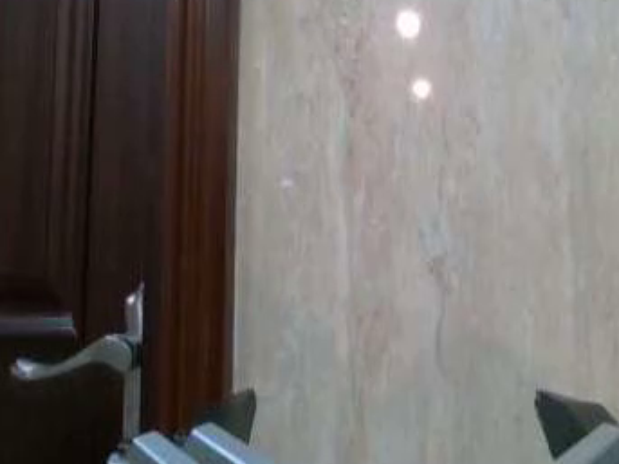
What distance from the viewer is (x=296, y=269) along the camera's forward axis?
1.407 ft

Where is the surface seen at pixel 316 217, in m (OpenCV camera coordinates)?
(0.007, -0.008, 0.428)

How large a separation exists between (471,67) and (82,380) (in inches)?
16.37

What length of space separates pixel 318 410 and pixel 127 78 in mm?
318

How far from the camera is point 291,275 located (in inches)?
16.91

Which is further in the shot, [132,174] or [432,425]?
[132,174]

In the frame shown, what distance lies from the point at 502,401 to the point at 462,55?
18.7 centimetres

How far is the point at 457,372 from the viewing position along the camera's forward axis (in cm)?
39.8

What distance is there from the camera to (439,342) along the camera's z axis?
402mm

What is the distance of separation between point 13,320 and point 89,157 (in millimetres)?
138

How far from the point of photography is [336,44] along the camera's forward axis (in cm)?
43.2

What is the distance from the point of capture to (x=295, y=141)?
0.435 metres

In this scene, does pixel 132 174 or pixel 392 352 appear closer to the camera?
pixel 392 352

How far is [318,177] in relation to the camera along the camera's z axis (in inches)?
16.90

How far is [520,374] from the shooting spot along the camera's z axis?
0.388m

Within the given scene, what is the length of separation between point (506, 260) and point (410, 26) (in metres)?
0.146

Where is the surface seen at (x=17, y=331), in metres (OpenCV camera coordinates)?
(-0.277, 0.071, 0.584)

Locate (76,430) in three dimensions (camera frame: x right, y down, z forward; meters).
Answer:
(-0.215, 0.138, 0.565)

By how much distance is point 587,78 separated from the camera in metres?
0.388

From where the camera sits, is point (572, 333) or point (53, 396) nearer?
point (572, 333)

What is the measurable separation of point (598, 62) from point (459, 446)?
0.225 metres
